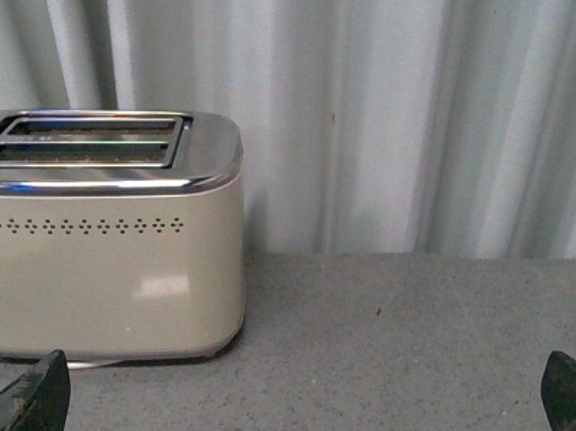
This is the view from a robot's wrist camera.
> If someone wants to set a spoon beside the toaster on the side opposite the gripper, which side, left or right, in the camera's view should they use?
left
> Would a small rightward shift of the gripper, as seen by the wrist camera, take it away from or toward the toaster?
away from
